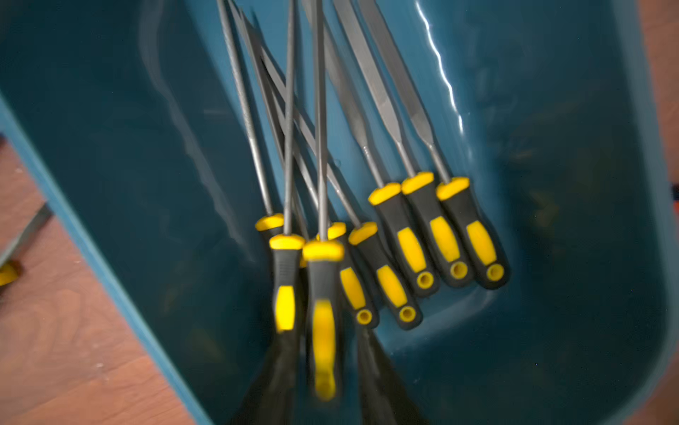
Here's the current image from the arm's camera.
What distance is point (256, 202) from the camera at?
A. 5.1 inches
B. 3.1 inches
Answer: A
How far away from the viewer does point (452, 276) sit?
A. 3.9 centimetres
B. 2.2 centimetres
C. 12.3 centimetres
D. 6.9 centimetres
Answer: C
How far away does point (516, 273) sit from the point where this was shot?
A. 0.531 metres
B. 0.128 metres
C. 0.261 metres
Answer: B
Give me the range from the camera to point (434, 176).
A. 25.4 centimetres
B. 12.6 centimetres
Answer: B
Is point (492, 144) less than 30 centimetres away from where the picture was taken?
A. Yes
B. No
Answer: A
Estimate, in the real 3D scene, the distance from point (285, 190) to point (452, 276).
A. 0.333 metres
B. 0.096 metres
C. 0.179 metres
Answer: B
